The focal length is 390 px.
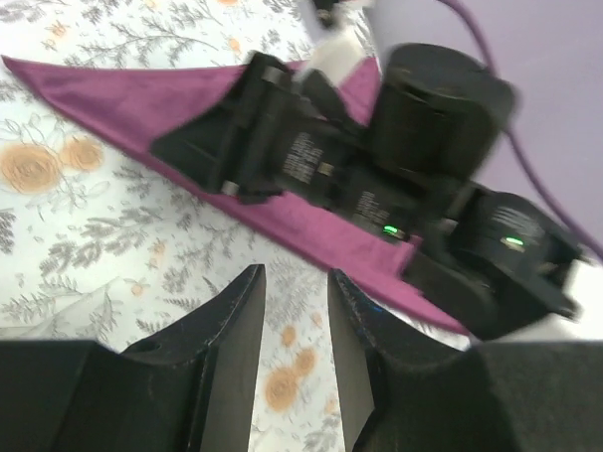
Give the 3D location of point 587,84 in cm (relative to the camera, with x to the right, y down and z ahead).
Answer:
(35.3, -17.4, 47.9)

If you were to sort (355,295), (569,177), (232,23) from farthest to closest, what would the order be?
(569,177) > (232,23) > (355,295)

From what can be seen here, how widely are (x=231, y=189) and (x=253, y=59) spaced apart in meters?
0.086

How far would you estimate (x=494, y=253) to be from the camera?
20.8 cm

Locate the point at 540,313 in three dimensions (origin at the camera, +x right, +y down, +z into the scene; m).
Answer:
(0.126, 0.046, 0.203)

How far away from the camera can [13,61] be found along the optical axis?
0.301 meters

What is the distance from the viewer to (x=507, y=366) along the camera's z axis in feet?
0.105

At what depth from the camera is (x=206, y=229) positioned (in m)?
0.388

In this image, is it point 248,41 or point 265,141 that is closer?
point 265,141

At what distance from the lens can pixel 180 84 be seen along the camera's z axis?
39.0 cm

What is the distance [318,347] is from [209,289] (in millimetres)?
158

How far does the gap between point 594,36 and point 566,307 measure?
0.429m

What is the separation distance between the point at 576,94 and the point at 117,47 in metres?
0.534

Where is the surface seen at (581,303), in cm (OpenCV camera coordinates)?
(15.1, 4.2, 20.9)

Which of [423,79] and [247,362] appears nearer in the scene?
[247,362]

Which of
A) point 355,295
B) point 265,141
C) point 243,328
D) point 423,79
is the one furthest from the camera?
point 265,141

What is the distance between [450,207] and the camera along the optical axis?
21.7 cm

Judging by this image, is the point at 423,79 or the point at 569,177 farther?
the point at 569,177

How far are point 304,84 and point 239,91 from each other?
0.044 m

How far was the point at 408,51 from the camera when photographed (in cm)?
19.8

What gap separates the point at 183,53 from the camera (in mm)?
398

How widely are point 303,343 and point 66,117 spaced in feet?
1.067

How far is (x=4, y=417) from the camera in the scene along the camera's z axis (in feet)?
0.096
